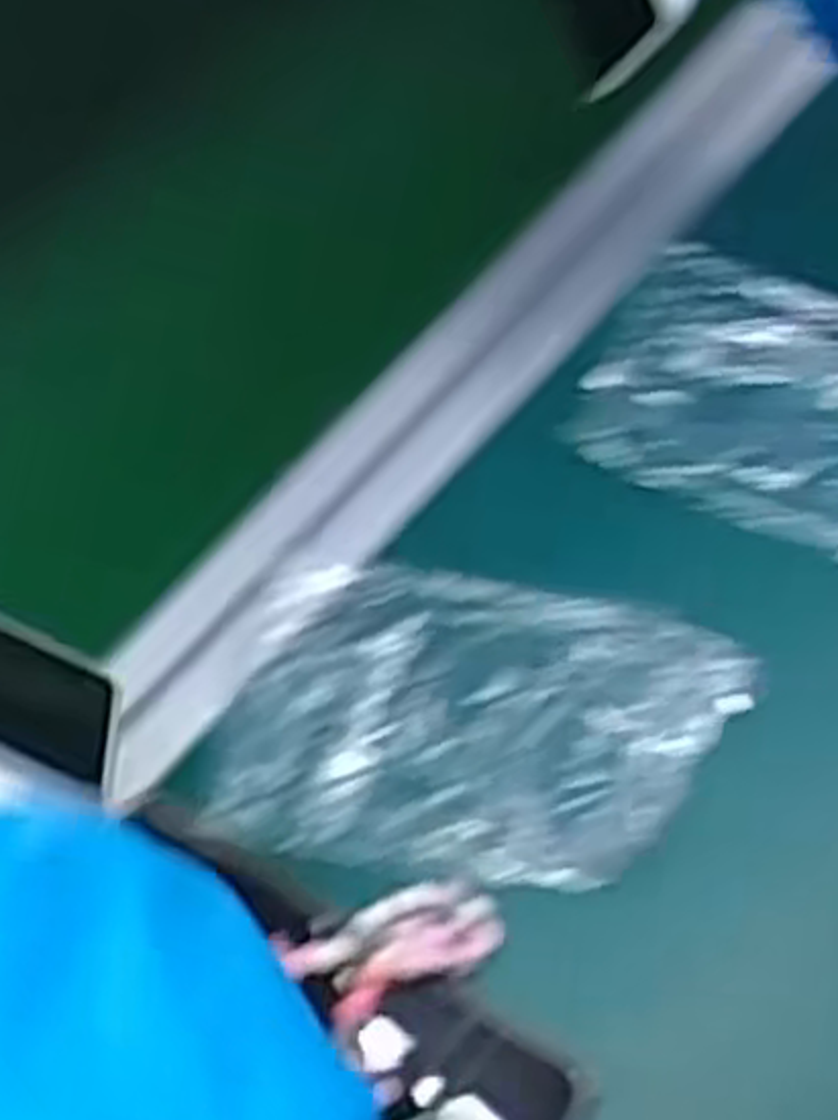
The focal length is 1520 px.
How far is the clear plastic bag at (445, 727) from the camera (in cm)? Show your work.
Opposite edges: (235, 695), (698, 774)
True size ≈ 14.6 cm
Apparent size = √((698 - 235)² + (774 - 695)²) = 470 px
Depth = focal length · true size / apparent size = 1520 · 14.6 / 470 = 47.2 cm
